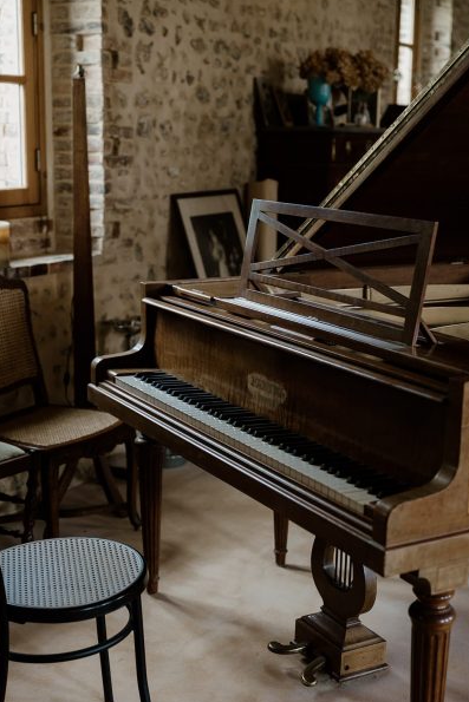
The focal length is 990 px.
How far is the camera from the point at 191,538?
412 cm

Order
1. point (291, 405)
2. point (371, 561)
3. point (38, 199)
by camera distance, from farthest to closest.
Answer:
1. point (38, 199)
2. point (291, 405)
3. point (371, 561)

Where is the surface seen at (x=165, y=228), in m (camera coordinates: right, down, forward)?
(-0.37, -0.66, 5.29)

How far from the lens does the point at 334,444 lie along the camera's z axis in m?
2.54

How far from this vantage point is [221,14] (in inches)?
216

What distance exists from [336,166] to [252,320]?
3.05 metres

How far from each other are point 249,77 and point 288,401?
3.56 metres

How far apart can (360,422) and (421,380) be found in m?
0.24

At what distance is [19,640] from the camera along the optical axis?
10.8ft

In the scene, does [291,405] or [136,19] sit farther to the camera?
[136,19]

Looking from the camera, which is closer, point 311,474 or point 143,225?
point 311,474

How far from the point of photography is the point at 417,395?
2242 mm

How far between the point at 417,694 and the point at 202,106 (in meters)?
3.86

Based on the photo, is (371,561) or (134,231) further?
(134,231)

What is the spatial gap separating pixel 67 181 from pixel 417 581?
3174mm

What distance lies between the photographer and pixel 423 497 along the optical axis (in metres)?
2.09

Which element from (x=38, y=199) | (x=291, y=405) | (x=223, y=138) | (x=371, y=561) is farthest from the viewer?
(x=223, y=138)

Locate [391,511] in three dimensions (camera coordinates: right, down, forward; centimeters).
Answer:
(33, 33, 205)

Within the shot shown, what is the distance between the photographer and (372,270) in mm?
3461

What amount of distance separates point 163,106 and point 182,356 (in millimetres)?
2305

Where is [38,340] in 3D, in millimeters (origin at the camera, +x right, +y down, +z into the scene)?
(-911, -49, 4578)

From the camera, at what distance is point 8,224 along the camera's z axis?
425cm

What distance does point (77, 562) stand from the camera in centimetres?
255
